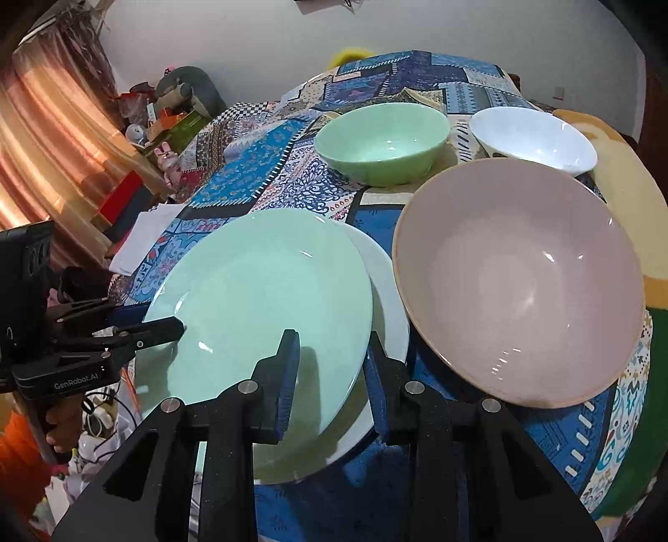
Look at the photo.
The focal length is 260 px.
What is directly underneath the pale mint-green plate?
A white plate is underneath it.
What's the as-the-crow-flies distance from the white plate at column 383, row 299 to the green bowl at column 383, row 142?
23.0 cm.
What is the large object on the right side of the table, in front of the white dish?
A pink bowl
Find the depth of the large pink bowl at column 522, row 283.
13.2 cm.
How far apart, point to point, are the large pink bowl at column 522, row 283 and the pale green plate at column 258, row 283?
17.5 cm.
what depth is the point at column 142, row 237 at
69.8 cm.
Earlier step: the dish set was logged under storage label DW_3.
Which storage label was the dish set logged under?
DW_3
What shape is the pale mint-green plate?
The plate is round.
